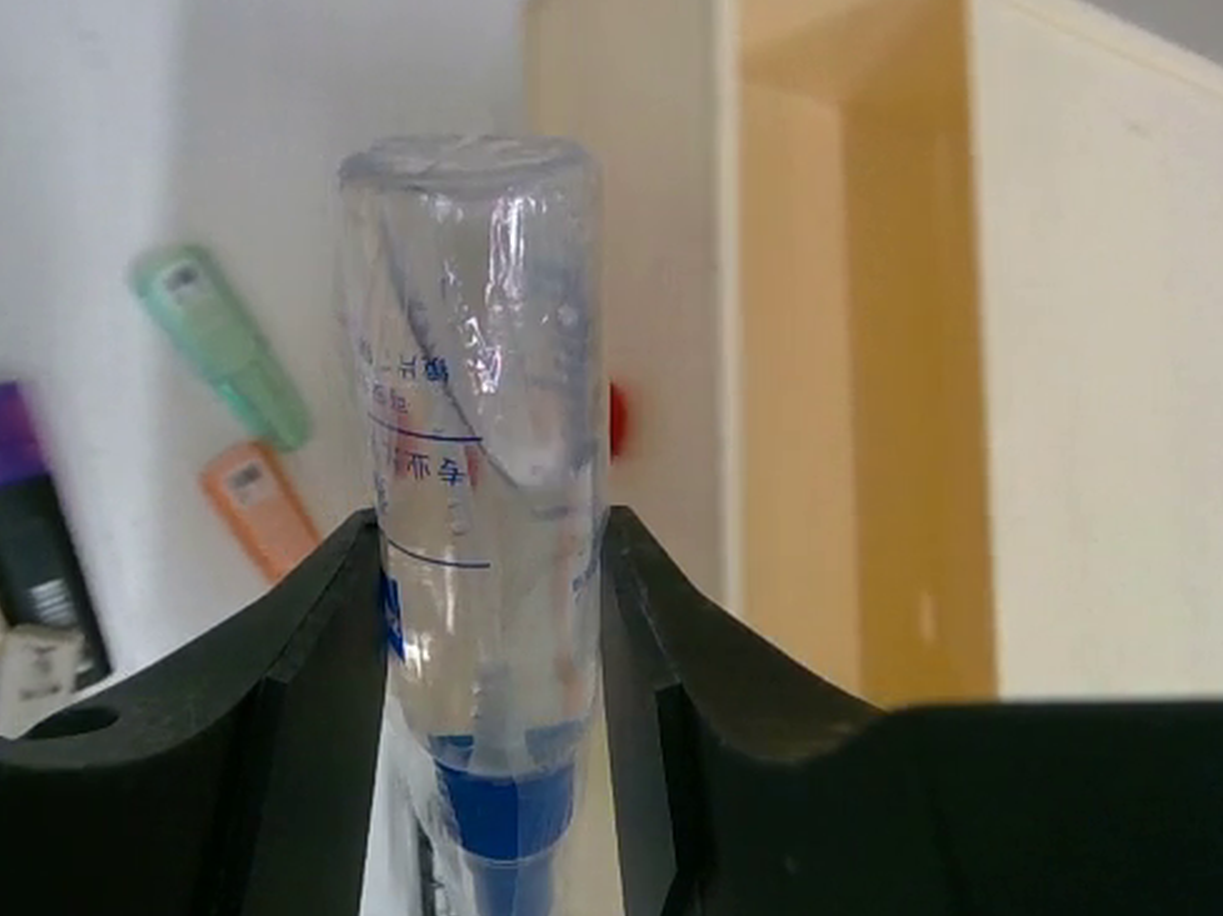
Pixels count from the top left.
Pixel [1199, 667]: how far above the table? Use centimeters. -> Around 23.9cm
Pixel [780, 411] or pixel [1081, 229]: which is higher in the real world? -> Pixel [1081, 229]
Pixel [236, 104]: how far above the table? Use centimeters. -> Around 0.0cm
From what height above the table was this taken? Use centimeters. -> Around 37.1cm
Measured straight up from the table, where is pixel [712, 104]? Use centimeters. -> Around 23.1cm
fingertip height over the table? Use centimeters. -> Around 24.0cm
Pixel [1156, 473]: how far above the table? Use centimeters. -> Around 23.8cm
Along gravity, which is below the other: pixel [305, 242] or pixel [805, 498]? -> Pixel [305, 242]
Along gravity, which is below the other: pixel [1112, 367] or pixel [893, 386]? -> Pixel [893, 386]
